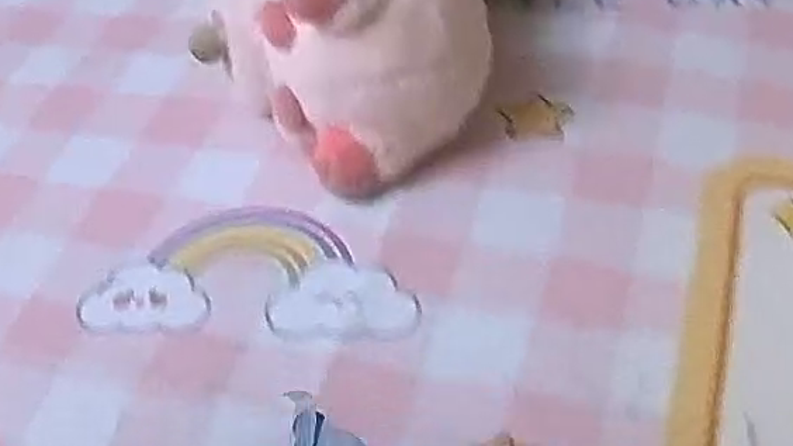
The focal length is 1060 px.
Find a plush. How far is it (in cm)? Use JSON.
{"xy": [353, 35], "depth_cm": 31.4}
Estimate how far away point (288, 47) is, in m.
0.329
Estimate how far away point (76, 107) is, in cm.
39.6
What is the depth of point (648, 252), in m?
0.321
